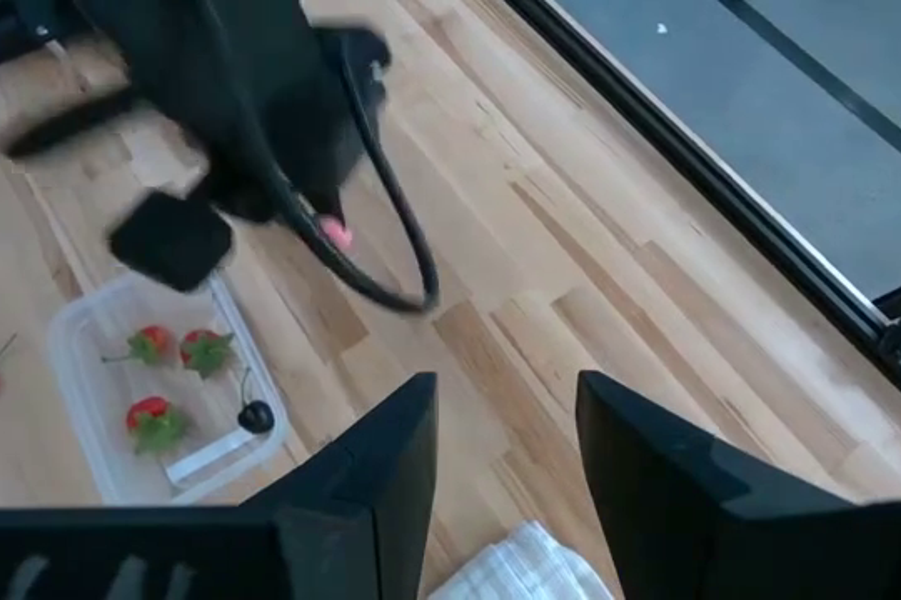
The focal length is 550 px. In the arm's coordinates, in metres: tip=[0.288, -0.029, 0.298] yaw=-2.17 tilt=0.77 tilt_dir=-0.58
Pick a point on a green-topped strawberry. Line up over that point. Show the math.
Green-topped strawberry: at (157, 424)
Spot straight below the gripper: (482, 497)
Error right in the picture: about -0.233 m
Error up in the picture: about 0.045 m
Picture right, in the arm's axes = (cos(yaw), sin(yaw)) = (cos(-2.17), sin(-2.17)) = (-0.564, -0.826)
Picture up, in the arm's axes = (-sin(yaw), cos(yaw)) = (0.826, -0.564)
Move = error right * picture right + error up * picture up = -0.233 * (-0.564, -0.826) + 0.045 * (0.826, -0.564) = (0.169, 0.167) m
Goal = tip + move = (0.288, -0.029) + (0.169, 0.167) = (0.457, 0.138) m
Length of the move = sqrt(0.169^2 + 0.167^2) = 0.238 m
Already lined up (within 0.02 m)? 0.238 >= 0.02, so no
